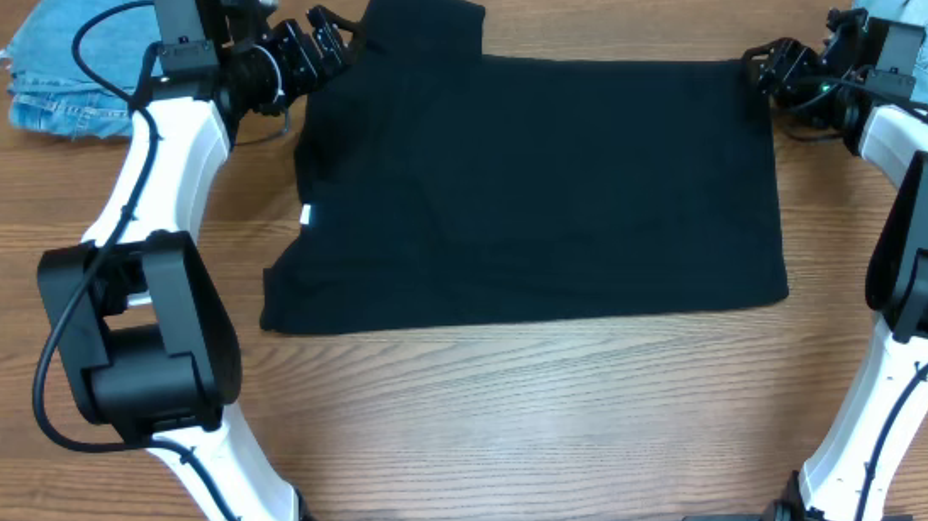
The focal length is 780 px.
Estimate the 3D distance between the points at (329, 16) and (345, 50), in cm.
4.0
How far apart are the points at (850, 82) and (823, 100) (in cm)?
3.4
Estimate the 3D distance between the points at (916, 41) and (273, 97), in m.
0.66
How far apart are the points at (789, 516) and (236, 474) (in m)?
0.48
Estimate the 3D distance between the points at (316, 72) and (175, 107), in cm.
18.7
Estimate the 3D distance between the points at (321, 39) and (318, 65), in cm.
2.6
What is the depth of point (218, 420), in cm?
52.3
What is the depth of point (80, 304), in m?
0.48
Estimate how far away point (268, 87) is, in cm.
76.3
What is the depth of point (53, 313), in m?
0.47
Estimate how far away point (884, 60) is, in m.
0.80
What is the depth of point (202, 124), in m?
0.61
